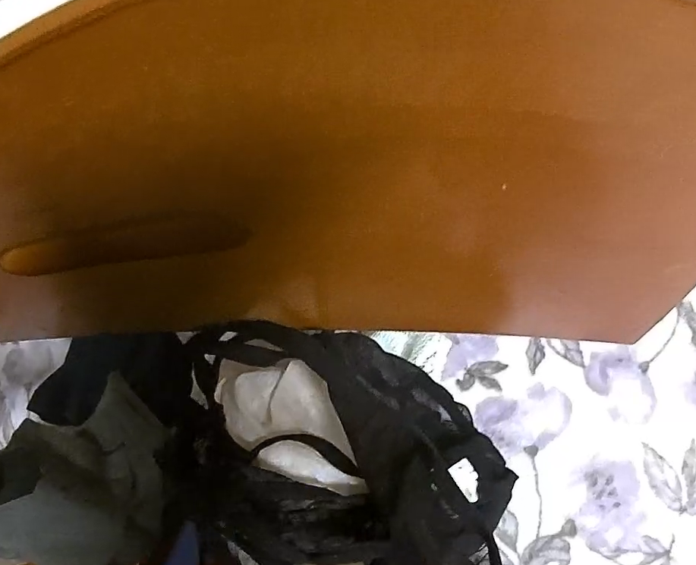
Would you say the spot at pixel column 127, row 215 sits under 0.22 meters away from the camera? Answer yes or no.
yes
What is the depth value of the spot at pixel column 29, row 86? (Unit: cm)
7.5 centimeters
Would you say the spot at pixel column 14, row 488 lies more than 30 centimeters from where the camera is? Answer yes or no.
no
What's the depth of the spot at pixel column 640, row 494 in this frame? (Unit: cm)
23.8 centimeters
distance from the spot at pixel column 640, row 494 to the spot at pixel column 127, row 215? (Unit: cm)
31.7 centimeters
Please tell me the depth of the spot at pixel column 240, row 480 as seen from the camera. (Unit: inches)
7.1 inches
